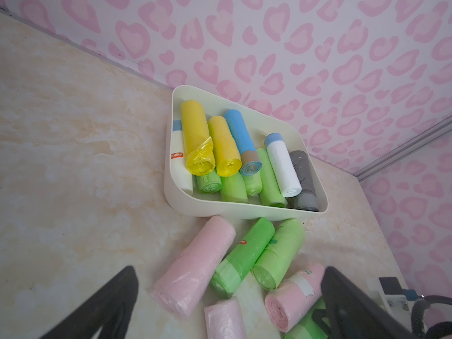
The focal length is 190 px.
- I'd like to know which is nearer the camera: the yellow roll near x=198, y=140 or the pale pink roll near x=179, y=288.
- the pale pink roll
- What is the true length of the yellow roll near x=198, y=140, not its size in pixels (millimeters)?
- roughly 138 mm
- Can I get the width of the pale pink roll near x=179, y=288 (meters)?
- roughly 0.052 m
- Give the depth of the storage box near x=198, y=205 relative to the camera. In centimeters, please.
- roughly 28.6 cm
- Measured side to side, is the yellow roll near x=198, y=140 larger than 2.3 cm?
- yes
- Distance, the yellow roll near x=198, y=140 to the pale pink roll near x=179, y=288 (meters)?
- roughly 0.206 m
